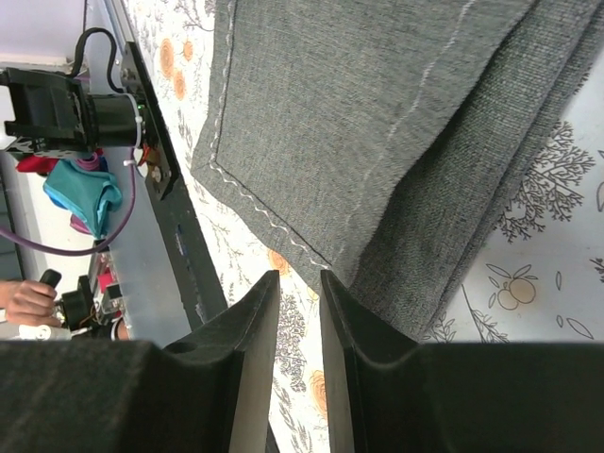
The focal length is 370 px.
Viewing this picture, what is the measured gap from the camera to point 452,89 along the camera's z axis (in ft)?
0.464

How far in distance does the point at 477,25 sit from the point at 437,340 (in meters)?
0.137

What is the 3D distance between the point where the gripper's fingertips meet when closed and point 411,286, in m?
0.062

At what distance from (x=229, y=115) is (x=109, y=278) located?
722 mm

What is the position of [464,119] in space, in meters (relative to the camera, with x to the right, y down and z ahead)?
(0.061, -0.042, 0.139)

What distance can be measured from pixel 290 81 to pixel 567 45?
15.1cm

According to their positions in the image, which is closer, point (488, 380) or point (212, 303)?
point (488, 380)

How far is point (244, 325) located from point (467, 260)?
0.358 feet

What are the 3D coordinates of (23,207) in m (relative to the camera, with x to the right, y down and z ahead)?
(-1.578, -0.133, 2.071)

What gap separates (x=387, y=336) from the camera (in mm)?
81

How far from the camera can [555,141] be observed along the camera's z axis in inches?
5.07

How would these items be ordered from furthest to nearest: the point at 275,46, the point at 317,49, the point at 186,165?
the point at 186,165 → the point at 275,46 → the point at 317,49

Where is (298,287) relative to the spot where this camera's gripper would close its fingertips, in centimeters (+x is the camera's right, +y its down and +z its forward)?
(-0.1, 2.2, 11.8)

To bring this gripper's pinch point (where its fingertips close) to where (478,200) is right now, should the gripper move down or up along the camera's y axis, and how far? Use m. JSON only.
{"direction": "up", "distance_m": 0.031}

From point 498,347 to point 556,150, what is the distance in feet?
0.412

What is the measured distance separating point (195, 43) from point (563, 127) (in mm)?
302

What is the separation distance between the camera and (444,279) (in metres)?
0.164

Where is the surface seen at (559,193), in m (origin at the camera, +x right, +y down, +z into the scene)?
(0.092, -0.013, 0.131)

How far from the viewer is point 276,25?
22.8 cm

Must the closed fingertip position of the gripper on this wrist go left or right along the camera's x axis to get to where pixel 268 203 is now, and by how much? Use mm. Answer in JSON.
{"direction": "left", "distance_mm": 23}

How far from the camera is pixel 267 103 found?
25.1cm

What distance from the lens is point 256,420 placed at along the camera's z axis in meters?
0.083

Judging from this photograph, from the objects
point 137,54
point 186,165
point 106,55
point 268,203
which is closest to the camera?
point 268,203

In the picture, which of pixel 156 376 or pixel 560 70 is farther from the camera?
pixel 560 70

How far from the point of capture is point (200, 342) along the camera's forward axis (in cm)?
7.7

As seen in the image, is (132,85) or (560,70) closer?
(560,70)

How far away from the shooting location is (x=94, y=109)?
1.344ft
